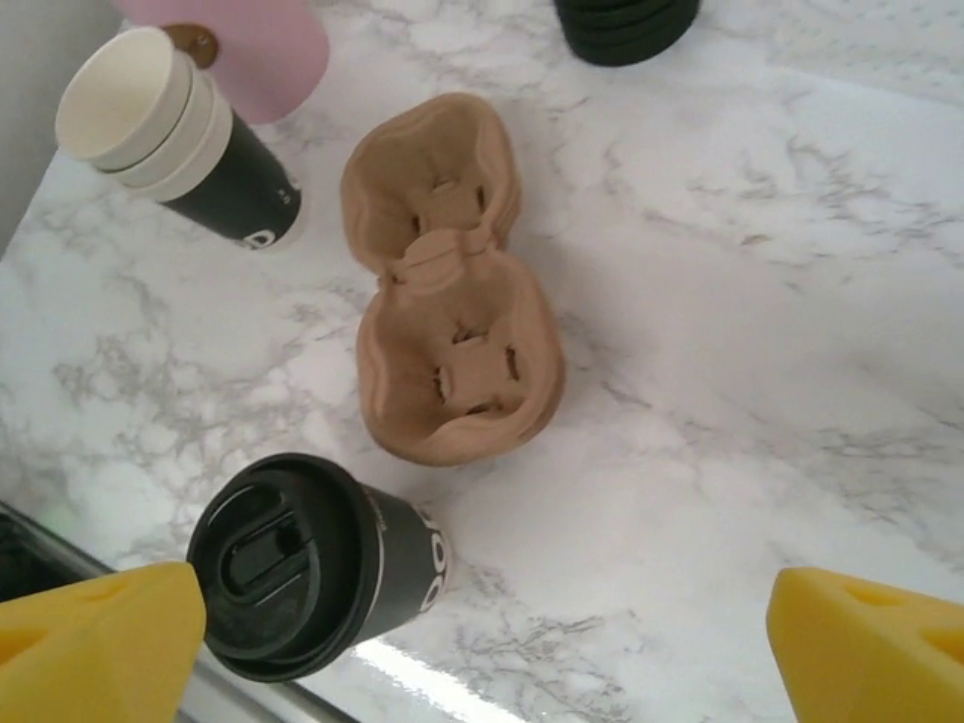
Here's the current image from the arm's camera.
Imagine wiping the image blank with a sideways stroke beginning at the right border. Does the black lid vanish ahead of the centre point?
no
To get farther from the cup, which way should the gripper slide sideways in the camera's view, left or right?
right
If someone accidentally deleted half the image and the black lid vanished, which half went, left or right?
left
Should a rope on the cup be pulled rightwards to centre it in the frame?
yes
